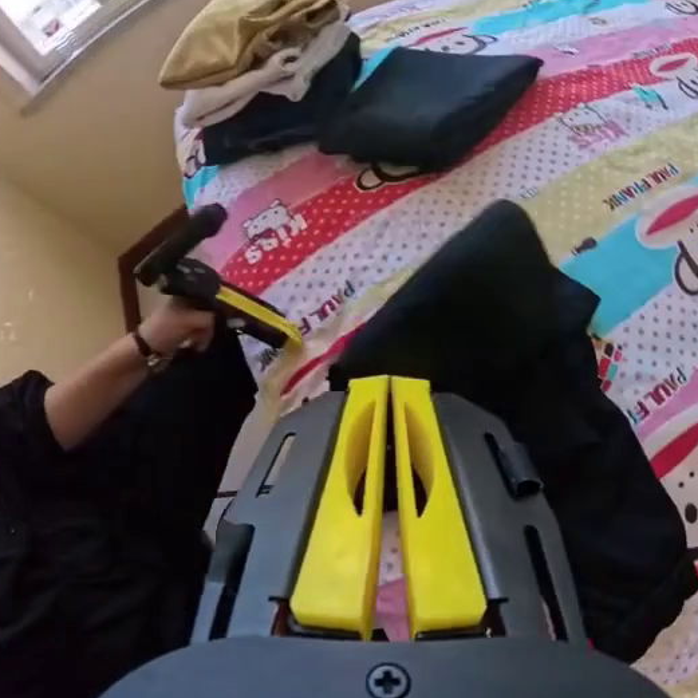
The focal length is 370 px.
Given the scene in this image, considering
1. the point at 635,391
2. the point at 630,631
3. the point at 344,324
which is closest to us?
the point at 630,631

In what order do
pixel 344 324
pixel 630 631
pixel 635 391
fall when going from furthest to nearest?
pixel 344 324
pixel 635 391
pixel 630 631

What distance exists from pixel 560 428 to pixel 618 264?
0.225 meters

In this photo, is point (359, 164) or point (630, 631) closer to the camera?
point (630, 631)

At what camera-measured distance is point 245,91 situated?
461mm

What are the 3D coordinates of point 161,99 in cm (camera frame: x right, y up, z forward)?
(-66.3, 87.7, 108.9)

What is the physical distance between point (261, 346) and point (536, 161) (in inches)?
17.32

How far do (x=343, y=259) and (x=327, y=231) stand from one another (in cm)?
5.6

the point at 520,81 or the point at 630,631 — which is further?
the point at 520,81

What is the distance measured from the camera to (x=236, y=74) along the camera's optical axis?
1.480 feet

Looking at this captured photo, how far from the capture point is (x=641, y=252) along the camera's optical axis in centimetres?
36.1

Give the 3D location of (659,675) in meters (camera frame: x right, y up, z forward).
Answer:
(0.312, -0.325, 0.200)

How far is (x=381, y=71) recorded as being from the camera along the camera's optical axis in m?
0.540

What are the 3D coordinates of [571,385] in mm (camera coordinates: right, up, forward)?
(203, -29, 306)

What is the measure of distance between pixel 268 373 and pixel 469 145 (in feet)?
1.332

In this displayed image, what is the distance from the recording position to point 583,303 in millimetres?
341

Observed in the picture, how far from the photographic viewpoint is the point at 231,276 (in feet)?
1.720

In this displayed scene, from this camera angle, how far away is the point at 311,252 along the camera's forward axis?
49.0 cm

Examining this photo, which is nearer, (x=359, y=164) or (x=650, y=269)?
(x=650, y=269)

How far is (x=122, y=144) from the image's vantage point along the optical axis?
1.156m

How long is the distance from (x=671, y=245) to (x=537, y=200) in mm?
181

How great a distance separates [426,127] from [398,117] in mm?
47

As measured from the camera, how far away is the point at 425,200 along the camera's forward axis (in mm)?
469
